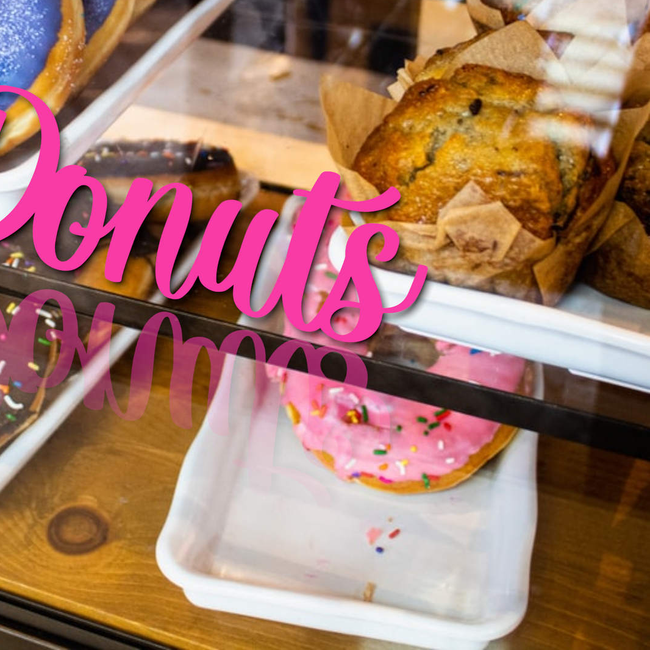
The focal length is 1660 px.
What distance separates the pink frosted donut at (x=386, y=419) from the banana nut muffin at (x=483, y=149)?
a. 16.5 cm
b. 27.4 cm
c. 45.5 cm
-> a
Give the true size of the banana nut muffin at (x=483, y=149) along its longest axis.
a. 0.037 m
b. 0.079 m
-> b
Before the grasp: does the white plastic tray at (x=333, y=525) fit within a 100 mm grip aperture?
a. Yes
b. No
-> b
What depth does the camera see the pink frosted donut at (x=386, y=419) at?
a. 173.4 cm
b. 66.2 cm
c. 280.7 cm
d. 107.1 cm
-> b
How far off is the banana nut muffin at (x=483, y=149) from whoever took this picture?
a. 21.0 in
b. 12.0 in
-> a
